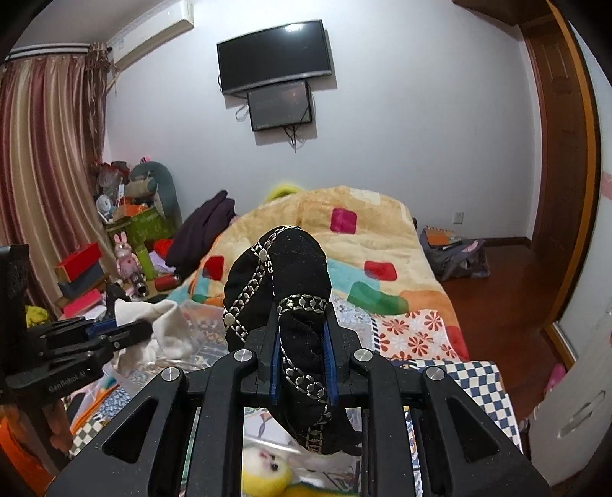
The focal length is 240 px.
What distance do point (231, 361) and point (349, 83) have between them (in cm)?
160.9

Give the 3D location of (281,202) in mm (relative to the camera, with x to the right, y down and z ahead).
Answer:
(-64, -187, 848)

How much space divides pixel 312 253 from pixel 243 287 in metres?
0.04

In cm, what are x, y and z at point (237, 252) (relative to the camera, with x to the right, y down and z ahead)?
(-20.5, -0.4, 76.7)

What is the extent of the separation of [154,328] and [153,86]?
2089 millimetres

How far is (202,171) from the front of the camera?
159.4cm

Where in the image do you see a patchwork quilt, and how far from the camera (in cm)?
[396,294], 48.3 cm

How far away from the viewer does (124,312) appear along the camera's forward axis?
15.9 cm

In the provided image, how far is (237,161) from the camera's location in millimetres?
1533

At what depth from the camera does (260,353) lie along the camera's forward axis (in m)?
0.08

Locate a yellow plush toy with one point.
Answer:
[264,470]

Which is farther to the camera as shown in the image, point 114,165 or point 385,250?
point 114,165

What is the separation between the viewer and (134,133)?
1.47 metres

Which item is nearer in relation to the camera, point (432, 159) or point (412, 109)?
point (412, 109)

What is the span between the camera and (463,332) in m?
0.90

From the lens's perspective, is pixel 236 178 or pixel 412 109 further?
pixel 236 178

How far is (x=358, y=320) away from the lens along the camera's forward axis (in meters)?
0.35

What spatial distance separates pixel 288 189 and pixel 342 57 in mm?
999

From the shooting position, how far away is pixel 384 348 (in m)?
0.31
